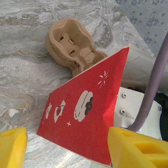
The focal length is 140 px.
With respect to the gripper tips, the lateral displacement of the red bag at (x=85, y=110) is 2 cm right.
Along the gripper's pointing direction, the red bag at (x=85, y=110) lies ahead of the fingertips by 6 cm.
